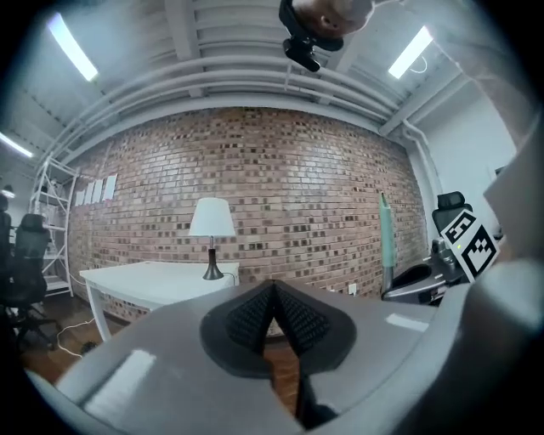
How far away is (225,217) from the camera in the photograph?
0.541 meters

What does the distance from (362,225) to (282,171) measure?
947 millimetres

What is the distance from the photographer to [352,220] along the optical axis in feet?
3.644

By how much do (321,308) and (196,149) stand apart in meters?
1.361

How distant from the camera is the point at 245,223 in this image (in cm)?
96.6

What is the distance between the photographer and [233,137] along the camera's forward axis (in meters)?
1.076

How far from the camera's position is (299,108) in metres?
1.276

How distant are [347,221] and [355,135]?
1222 millimetres

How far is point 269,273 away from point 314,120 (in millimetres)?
1718

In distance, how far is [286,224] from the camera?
39.76 inches

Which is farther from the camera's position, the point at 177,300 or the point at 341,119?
the point at 341,119

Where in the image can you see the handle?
(387,242)

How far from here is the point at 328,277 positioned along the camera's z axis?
3.232ft

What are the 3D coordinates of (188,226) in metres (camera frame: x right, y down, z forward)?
(-0.645, 0.072, 0.897)

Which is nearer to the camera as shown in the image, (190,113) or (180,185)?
(180,185)

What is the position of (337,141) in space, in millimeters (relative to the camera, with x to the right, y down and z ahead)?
(759, -877, 1258)

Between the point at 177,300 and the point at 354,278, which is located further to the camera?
the point at 354,278

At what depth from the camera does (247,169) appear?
1040 millimetres
